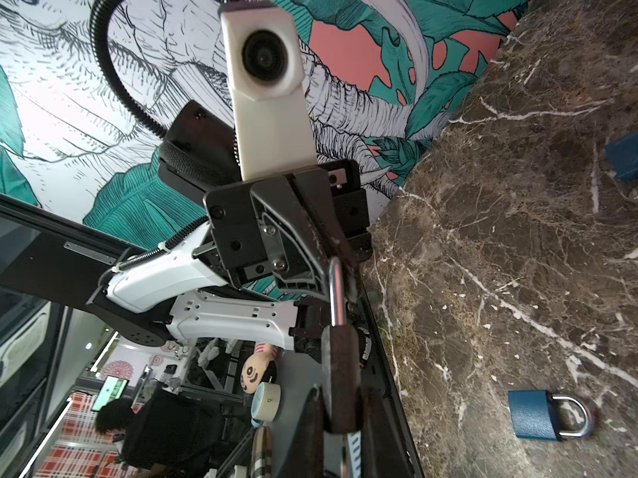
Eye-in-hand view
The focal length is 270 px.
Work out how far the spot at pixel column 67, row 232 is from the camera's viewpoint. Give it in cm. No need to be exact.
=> 67 cm
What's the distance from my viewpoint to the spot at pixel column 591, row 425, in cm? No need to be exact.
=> 20 cm
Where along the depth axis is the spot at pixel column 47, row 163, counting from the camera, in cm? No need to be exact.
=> 61 cm
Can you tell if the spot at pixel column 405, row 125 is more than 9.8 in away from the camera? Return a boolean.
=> true
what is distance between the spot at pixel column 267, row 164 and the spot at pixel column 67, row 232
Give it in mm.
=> 749 mm
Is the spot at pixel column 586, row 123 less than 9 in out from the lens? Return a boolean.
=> false
